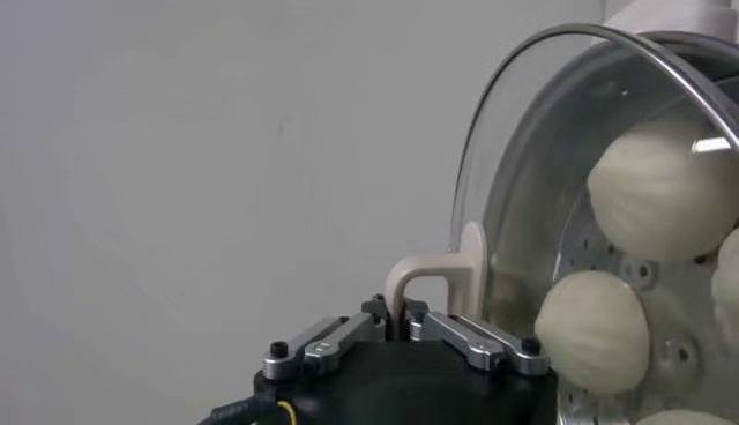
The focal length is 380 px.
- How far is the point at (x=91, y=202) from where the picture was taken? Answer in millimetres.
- About 533 mm.
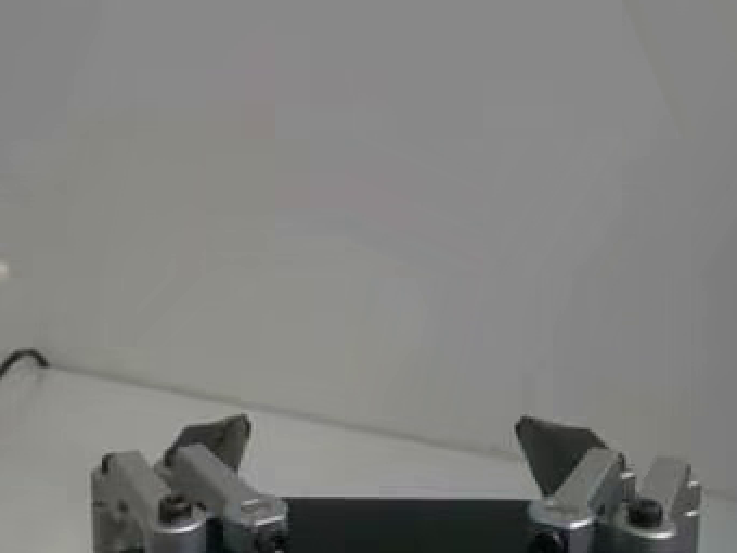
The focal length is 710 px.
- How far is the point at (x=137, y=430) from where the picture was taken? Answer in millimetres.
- About 553 mm.
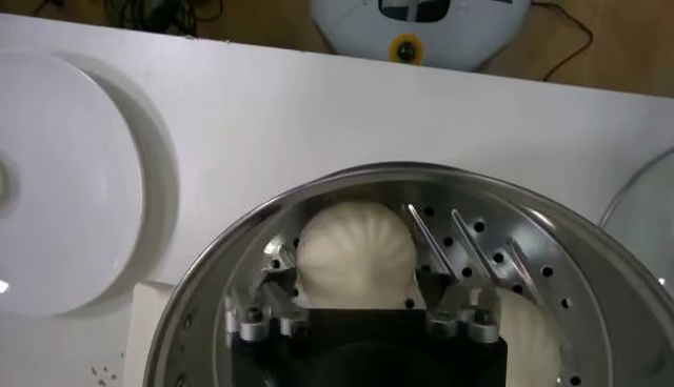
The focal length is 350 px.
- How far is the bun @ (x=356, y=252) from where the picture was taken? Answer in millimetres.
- About 225 mm.
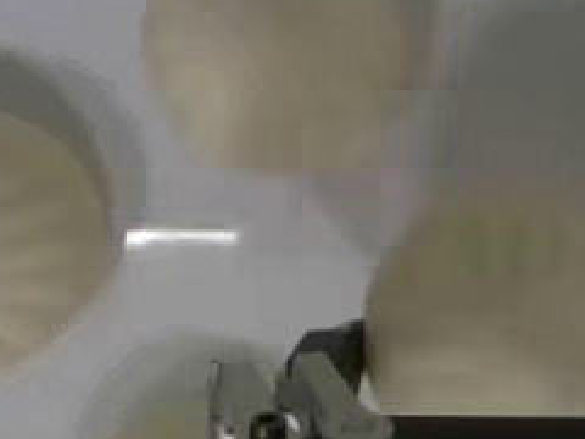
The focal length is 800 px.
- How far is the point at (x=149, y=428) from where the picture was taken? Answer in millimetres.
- About 279 mm.
